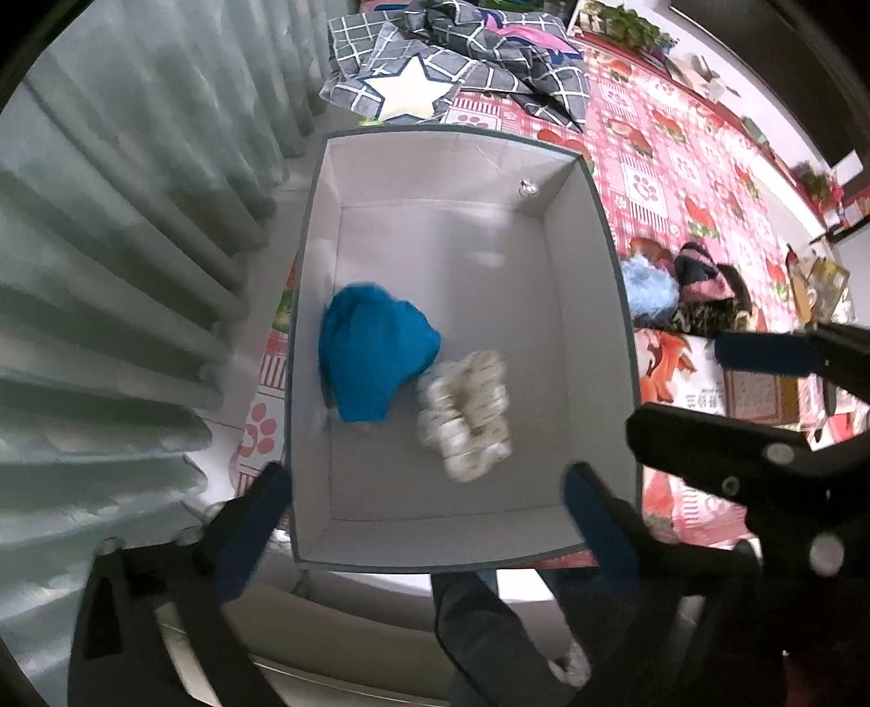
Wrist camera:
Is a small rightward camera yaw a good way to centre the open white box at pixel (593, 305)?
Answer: yes
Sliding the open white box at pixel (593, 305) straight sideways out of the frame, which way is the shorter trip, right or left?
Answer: right
